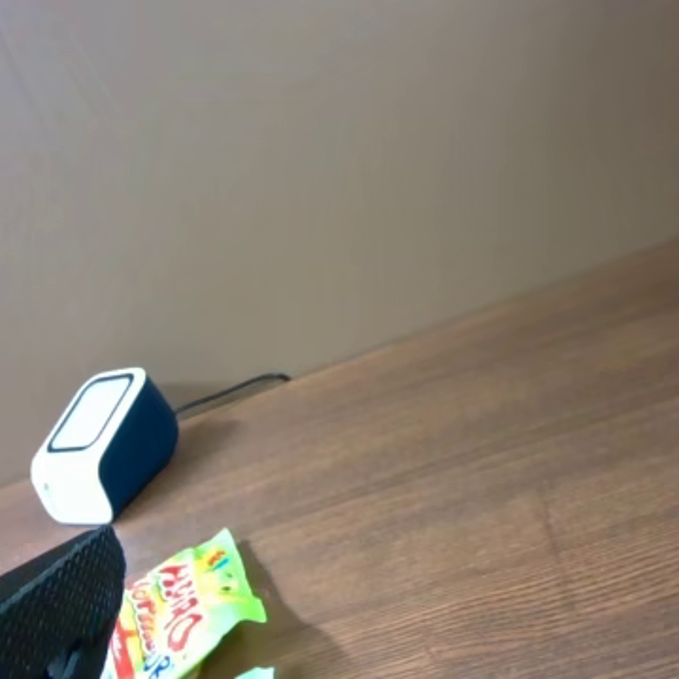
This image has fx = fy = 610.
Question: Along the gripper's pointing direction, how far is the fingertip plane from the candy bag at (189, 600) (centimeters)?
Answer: 17.8

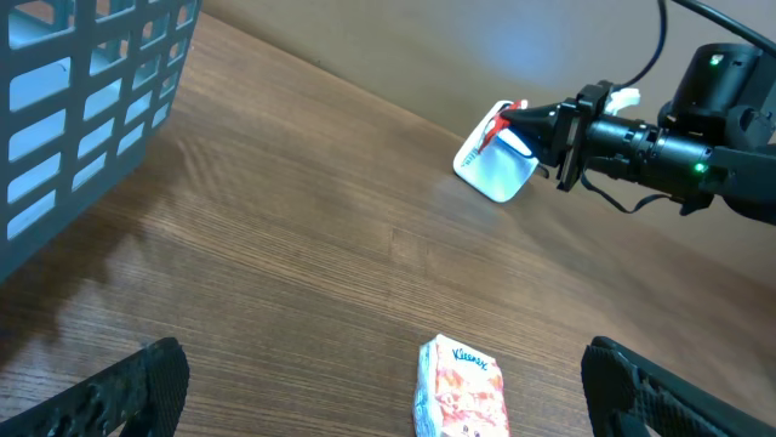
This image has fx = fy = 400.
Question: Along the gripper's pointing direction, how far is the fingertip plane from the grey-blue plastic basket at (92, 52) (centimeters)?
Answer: 9.2

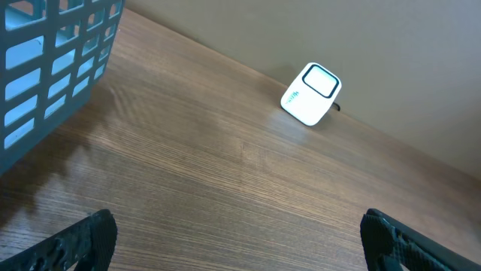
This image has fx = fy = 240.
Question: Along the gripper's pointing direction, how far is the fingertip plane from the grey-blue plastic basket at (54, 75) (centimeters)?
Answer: 10.1

